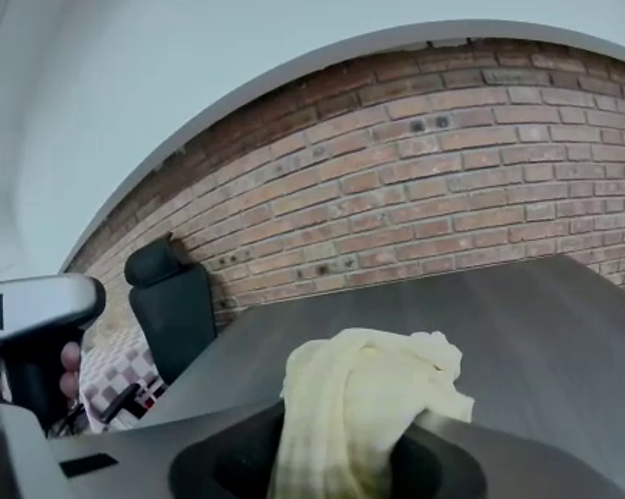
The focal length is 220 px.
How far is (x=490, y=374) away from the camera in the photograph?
233mm

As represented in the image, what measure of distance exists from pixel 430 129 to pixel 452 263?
1.262 ft

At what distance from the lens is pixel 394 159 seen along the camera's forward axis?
22.35 inches

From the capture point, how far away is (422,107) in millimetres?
508

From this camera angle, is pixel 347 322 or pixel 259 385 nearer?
pixel 259 385

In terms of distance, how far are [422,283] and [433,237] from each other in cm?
14.0

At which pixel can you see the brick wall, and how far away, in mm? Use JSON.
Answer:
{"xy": [475, 165], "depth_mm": 501}

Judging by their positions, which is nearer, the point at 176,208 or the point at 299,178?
the point at 299,178

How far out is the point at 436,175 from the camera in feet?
1.780

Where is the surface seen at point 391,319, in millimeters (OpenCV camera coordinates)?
(185, 159, 466)

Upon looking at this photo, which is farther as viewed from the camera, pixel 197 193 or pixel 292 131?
pixel 197 193

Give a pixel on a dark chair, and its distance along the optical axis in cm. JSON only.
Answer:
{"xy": [171, 303], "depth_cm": 80.0}

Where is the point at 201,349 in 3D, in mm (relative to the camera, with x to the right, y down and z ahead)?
(-449, 379, 758)

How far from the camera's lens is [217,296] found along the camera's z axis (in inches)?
35.20

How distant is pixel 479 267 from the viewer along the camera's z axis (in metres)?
0.552

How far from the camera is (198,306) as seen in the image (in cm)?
76.4

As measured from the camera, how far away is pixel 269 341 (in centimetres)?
54.3

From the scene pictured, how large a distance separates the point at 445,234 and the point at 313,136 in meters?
0.468

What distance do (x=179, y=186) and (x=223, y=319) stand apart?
23.12 inches

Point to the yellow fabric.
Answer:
(342,439)
